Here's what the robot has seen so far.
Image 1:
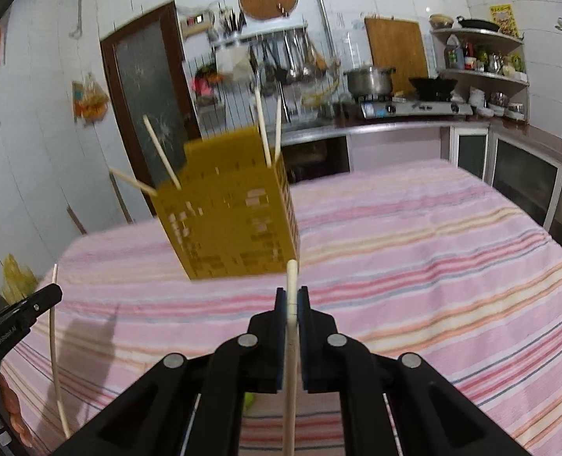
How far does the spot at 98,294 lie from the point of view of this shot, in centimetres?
~31.5 centimetres
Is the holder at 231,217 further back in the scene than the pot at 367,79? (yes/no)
No
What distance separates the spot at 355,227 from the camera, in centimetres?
~32.0 centimetres
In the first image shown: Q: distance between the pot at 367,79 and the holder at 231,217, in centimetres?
~113.0 centimetres
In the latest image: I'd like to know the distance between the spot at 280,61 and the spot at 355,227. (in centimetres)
~132.6 centimetres
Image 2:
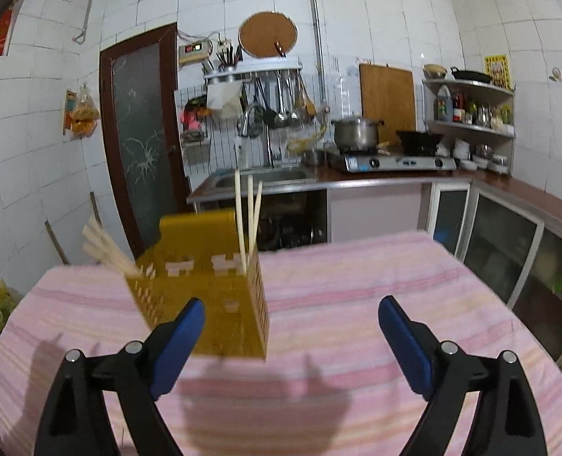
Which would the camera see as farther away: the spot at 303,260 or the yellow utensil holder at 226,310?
The spot at 303,260
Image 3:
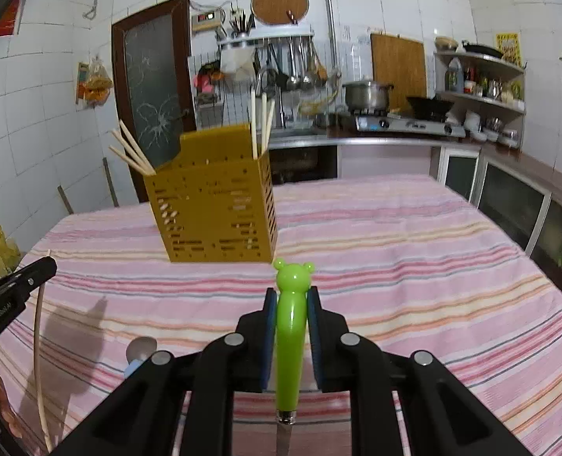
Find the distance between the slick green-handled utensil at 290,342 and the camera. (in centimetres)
~10.2 centimetres
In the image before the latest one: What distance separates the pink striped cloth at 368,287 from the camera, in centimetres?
~36.2 centimetres
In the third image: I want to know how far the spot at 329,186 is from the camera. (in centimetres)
~47.1 centimetres
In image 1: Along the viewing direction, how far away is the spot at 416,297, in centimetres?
~19.9 centimetres
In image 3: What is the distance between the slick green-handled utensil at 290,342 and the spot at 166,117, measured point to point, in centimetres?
~176.9 centimetres
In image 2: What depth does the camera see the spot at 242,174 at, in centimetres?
~131.5 centimetres
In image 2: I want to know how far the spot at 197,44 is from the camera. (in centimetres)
~113.2 centimetres
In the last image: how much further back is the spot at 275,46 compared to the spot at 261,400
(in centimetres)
~102.4 centimetres
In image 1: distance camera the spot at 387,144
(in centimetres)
~101.3 centimetres
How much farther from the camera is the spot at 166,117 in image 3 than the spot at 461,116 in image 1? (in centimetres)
48.8 centimetres
